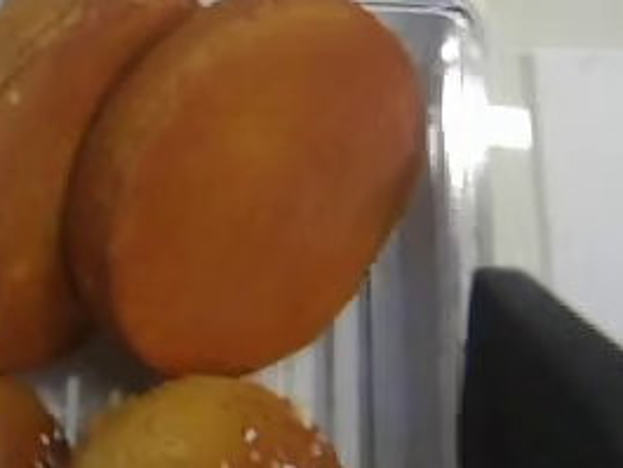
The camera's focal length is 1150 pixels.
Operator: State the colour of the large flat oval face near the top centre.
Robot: orange-brown
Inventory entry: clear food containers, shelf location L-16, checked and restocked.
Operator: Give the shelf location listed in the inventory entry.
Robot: L-16
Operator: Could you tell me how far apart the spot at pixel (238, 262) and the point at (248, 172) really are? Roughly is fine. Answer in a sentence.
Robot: The distance of the spot at pixel (238, 262) from the point at (248, 172) is about 22 mm.
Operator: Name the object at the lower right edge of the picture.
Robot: a dark gripper finger
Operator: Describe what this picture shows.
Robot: A close-up, slightly blurry view shows rounded orange-brown food pieces, some with white specks, in a clear plastic container, with a dark gripper finger at the right.
